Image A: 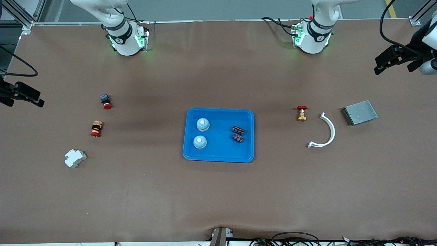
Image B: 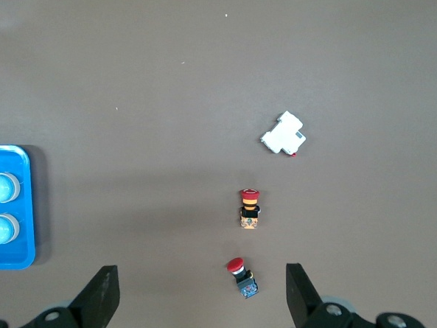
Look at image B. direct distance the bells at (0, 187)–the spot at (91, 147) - 7.6 inches.
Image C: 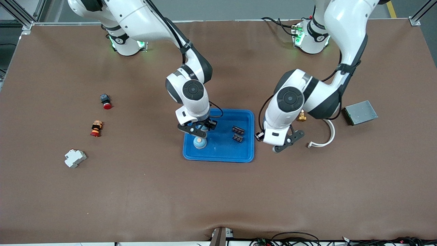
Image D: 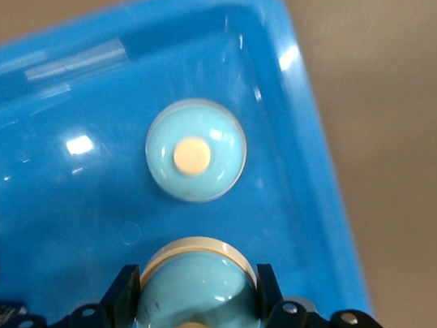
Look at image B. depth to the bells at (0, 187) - 22.8 inches.
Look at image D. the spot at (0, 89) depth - 7.5 inches.
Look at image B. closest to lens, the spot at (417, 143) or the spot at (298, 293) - The spot at (298, 293).
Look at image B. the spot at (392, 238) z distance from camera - 23.6 inches.
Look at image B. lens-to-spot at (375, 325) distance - 4.0 inches.
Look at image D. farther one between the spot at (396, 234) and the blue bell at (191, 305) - The spot at (396, 234).
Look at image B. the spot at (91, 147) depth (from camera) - 23.8 inches.
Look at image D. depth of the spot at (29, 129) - 8.3 inches.
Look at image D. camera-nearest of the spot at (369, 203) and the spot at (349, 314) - The spot at (349, 314).
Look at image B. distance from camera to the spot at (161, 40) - 22.8 inches.
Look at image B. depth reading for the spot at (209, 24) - 22.6 inches.
